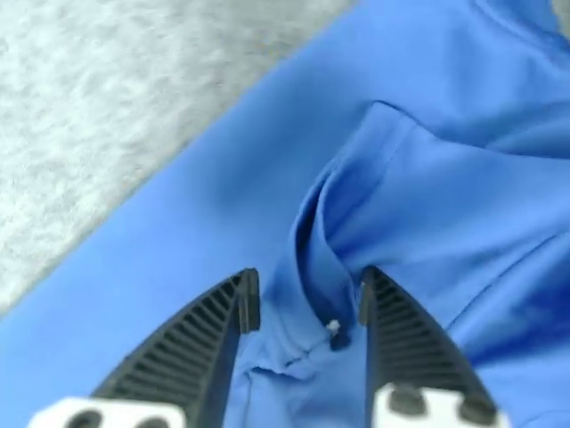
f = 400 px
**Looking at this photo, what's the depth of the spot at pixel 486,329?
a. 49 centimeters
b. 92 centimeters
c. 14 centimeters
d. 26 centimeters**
c

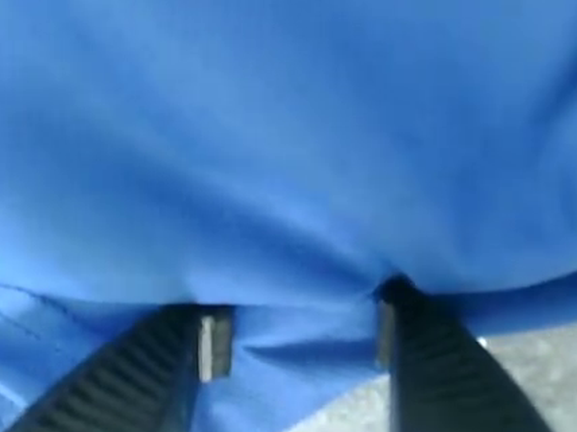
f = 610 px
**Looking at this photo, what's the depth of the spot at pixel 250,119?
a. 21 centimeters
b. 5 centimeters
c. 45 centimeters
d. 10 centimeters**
d

